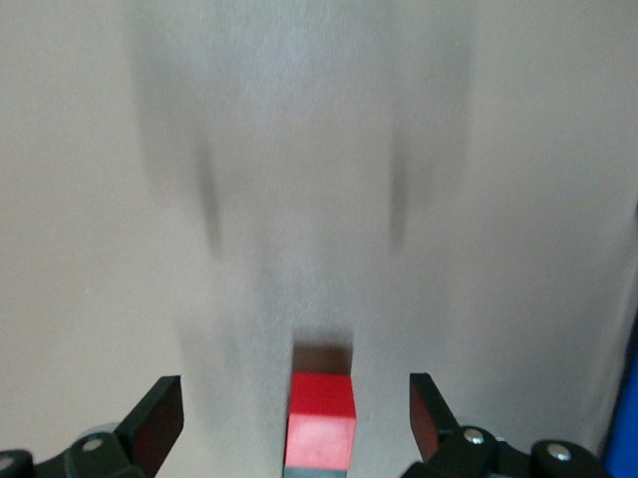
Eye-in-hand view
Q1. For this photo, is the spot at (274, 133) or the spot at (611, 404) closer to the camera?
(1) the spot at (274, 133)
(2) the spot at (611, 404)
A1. 1

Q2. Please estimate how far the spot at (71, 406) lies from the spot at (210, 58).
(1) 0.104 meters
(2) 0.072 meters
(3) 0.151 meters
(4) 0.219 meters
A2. 4

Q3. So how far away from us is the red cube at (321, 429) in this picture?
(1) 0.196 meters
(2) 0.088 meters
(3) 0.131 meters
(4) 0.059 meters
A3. 1

